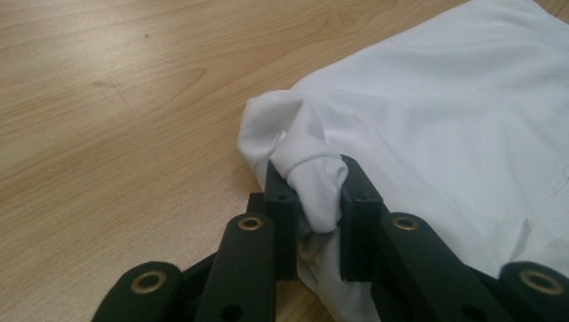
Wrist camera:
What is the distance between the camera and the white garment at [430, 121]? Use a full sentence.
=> The white garment at [430, 121] sits 0.142m from the camera.
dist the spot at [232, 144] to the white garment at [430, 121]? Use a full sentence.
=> The actual distance between the spot at [232, 144] and the white garment at [430, 121] is close to 0.095m.
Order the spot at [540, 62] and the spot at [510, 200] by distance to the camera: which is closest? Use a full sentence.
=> Comparing the spot at [540, 62] with the spot at [510, 200], the nearer to the camera is the spot at [510, 200].
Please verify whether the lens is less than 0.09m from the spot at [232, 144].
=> nope
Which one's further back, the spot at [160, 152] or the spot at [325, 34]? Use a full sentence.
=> When the spot at [160, 152] and the spot at [325, 34] are compared by camera distance, the farther is the spot at [325, 34].
